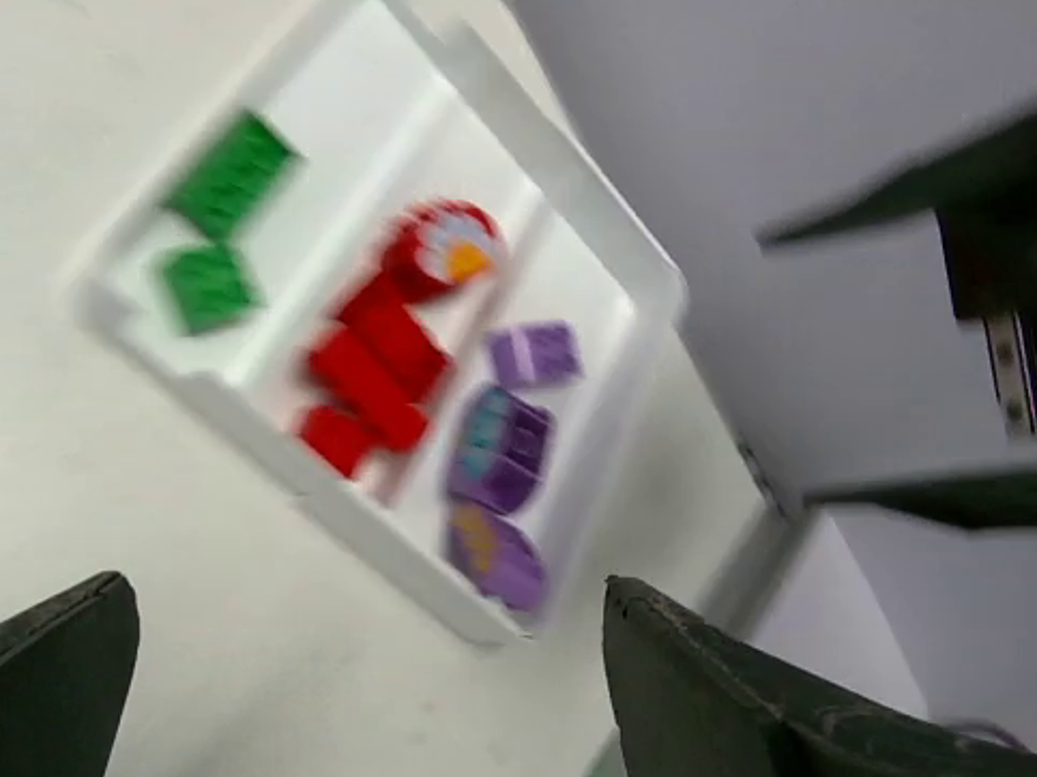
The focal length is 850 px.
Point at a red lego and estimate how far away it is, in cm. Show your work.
Location: (333, 432)
Endpoints: (308, 412), (364, 459)
Apparent size = √((364 − 308)² + (459 − 412)²) = 73 px
True size ≈ 3.3 cm
Depth = focal length × true size / apparent size = 850 × 3.3 / 73 = 38.4 cm
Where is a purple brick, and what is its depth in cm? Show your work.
Location: (533, 353)
Endpoints: (529, 325), (539, 384)
Apparent size = √((539 − 529)² + (384 − 325)²) = 60 px
True size ≈ 3.3 cm
Depth = focal length × true size / apparent size = 850 × 3.3 / 60 = 46.8 cm
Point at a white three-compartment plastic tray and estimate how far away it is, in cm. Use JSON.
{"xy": [400, 116], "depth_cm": 45.5}
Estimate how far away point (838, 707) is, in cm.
8.7
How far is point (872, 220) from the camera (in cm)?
26.6
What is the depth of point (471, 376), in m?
0.460
